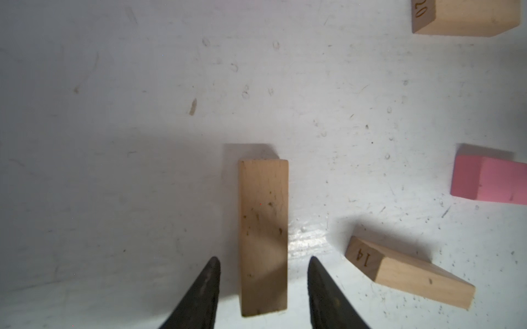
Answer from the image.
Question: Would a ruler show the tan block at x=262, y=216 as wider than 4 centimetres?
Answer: No.

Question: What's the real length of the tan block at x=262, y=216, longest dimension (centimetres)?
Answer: 7.6 centimetres.

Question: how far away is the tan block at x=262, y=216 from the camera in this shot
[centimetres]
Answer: 9.3 centimetres.

